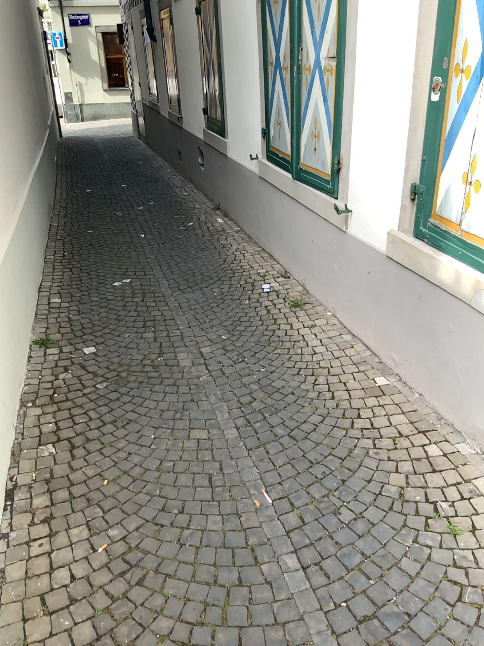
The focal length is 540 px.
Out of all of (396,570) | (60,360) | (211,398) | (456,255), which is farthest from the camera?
(60,360)

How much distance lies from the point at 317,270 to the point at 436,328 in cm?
147

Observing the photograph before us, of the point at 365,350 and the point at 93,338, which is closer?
the point at 365,350

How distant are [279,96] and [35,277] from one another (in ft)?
7.60

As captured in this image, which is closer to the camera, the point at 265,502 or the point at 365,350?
the point at 265,502

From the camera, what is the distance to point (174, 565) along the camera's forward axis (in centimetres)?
198

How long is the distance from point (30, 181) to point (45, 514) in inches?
131

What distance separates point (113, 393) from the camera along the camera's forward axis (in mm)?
3049

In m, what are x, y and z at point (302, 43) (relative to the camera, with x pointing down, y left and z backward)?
(-1.85, -0.42, -3.64)

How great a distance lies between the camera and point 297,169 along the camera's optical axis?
160 inches

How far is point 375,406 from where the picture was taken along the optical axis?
2834 millimetres

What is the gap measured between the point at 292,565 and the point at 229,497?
1.41 feet

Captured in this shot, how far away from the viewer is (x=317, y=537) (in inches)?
82.9

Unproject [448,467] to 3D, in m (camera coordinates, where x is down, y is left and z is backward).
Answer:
(0.66, -0.92, -2.37)

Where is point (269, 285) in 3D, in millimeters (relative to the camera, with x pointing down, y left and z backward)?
(-253, -236, -4414)

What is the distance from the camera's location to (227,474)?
8.06 ft

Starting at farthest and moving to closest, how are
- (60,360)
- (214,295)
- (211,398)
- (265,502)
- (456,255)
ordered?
(214,295), (60,360), (211,398), (456,255), (265,502)

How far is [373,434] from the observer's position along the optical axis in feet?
8.64

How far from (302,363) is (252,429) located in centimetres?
69

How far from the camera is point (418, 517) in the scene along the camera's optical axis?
214 centimetres

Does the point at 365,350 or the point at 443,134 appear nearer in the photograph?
the point at 443,134

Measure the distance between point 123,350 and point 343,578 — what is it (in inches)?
82.2

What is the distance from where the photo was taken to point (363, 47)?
2.90 meters
